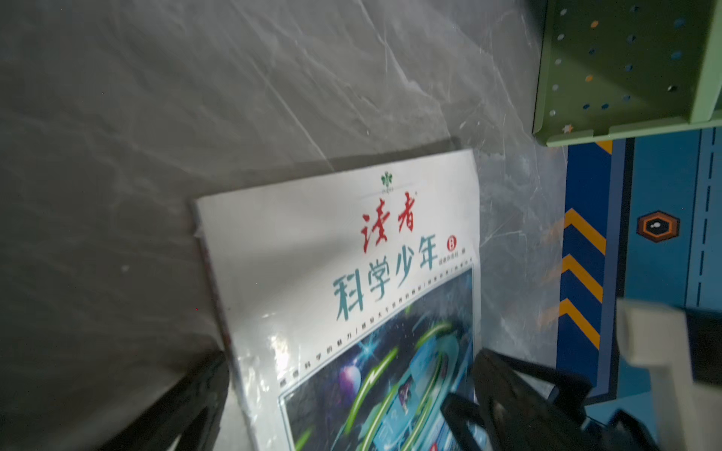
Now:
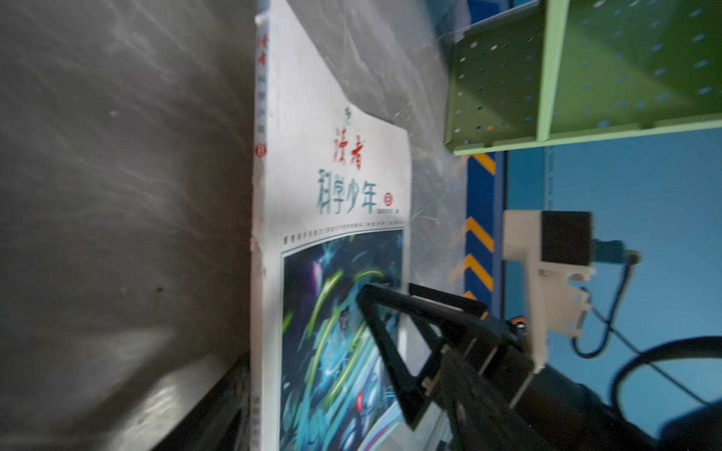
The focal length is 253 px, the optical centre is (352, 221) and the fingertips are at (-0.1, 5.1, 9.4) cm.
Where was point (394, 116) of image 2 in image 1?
[458, 129]
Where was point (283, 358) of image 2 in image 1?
out of view
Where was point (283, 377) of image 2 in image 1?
out of view
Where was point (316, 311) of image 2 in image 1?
[357, 406]
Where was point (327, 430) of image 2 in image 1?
out of view
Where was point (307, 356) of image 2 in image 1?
[349, 447]
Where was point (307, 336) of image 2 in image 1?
[345, 432]
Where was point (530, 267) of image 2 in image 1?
[679, 390]
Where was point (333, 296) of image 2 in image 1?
[385, 379]
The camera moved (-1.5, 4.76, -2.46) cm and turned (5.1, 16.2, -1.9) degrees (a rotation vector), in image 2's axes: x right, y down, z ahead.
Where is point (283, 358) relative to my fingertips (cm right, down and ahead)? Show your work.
Same point in image 1: out of view, so can't triangulate
Estimated depth ≈ 11.3 cm
Right of the camera ≈ -3.1 cm
Down from the camera ≈ 5.7 cm
Offset = (right, down, depth) − fingertips = (-3.1, 5.7, 11.3) − (-0.1, 5.1, 9.4) = (-3.0, 0.6, 1.9) cm
Between the fingers? maybe
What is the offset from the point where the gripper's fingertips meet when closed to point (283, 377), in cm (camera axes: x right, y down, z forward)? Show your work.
Same point in image 1: out of view, so can't triangulate
Estimated depth ≈ 11.3 cm
Right of the camera ≈ -3.0 cm
Down from the camera ≈ 6.5 cm
Offset = (right, down, depth) − fingertips = (-3.0, 6.5, 11.3) − (-0.1, 5.1, 9.4) = (-2.9, 1.4, 1.9) cm
Between the fingers? no
